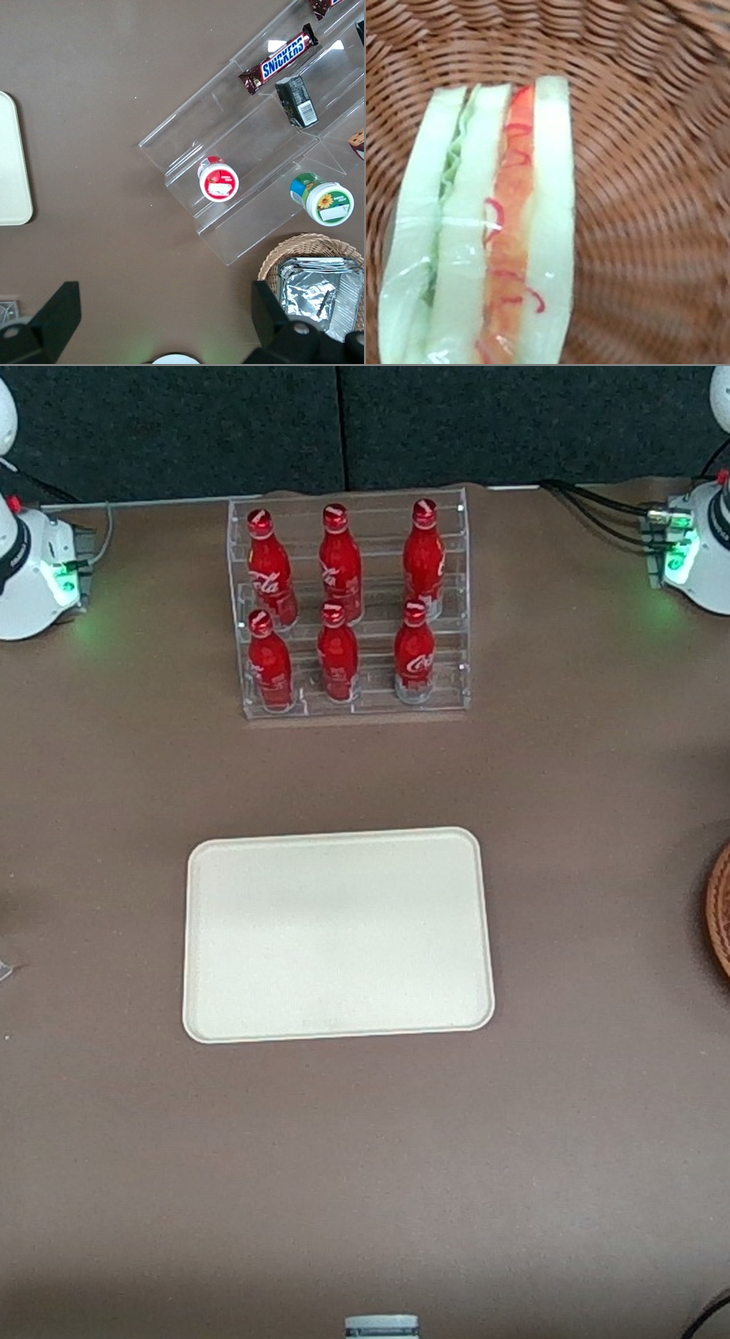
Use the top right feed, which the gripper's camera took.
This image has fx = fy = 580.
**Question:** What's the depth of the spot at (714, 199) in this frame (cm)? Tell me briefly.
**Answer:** Around 27.3 centimetres.

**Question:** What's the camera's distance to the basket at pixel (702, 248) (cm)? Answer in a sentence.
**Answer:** The camera is 27.4 centimetres from the basket at pixel (702, 248).

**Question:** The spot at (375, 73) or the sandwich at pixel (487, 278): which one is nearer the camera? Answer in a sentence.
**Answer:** It looks like the sandwich at pixel (487, 278) is nearer.

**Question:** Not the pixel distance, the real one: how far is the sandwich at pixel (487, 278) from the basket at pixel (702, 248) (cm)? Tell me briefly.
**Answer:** Roughly 15.9 centimetres.

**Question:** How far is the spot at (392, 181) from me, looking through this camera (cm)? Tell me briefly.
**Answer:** Around 27.5 centimetres.

